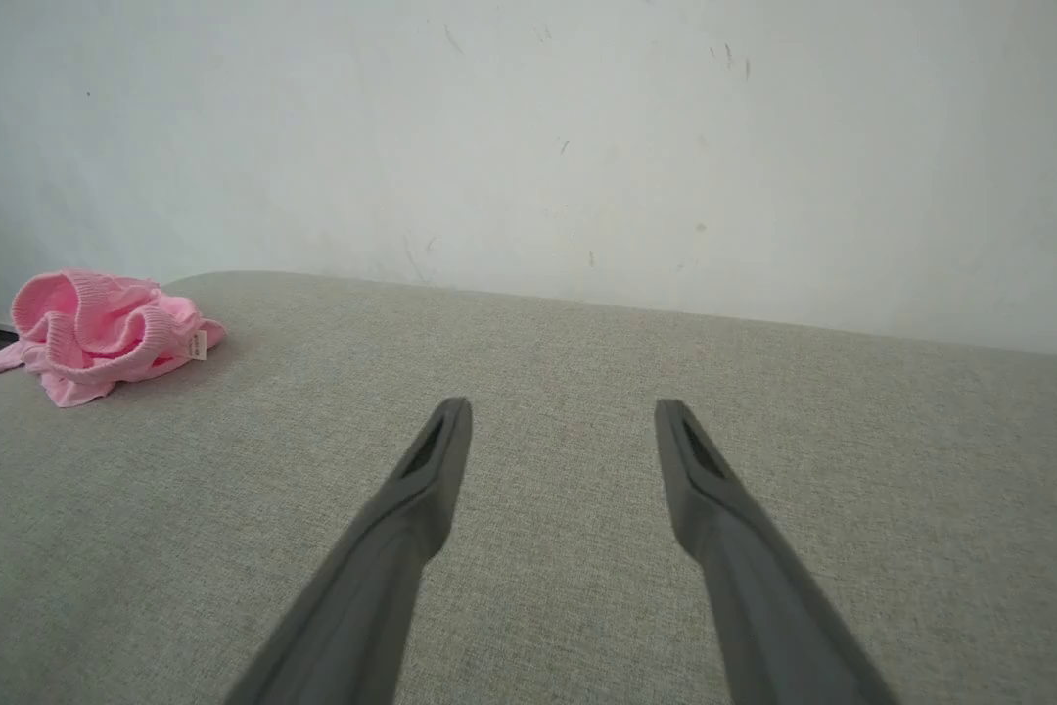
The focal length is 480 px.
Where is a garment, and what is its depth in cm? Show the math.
Position in the image: (109, 331)
Edge pixels: (76, 404), (134, 279)
Span in the image = √((134 - 76)² + (404 - 279)²) = 138 px
Actual span ≈ 10.7 cm
Depth = focal length × actual span / span in the image = 480 × 10.7 / 138 = 37.2 cm
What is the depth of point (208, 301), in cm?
51.1
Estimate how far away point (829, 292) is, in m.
0.520
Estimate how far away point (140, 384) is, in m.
0.367
